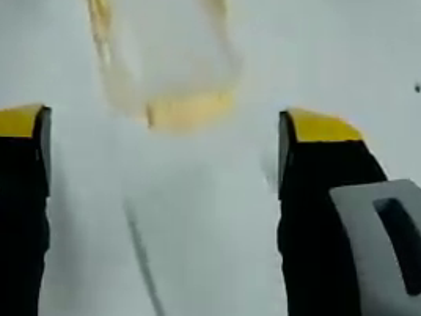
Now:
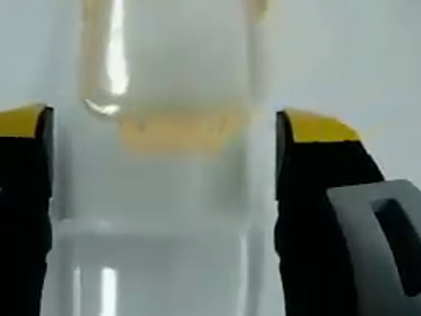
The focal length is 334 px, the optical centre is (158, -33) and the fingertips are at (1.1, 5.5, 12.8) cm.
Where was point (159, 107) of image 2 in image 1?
[172, 94]
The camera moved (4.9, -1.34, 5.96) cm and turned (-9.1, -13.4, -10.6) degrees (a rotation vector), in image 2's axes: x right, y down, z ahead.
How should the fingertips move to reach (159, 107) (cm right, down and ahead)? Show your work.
Same point in image 1: (172, 94)
Lens distortion: noticeable, but triangulation still works here
With the camera's turn undone = (172, 94) rotated by (9.1, 13.4, 10.6) degrees = (231, 47)
Parallax in x = 231 − 159 = 72 px
Pixels from centre = 231 − 158 = 73 px
Depth = (focal length × move right − pixels from centre × move ahead) / parallax = (334 × 4.9 − 73 × 5.96) / 72 = (1636.6 − 435.08) / 72 = 1201.52 / 72 = 16.7 cm
Right of the camera ≈ 0.1 cm
Down from the camera ≈ 7.5 cm
From the fingertips = (right, down, depth) − fingertips = (0.1, 7.5, 16.7) − (1.1, 5.5, 12.8) = (-1.0, 2.0, 3.9) cm
If I closed now, would that point be between the fingertips? no
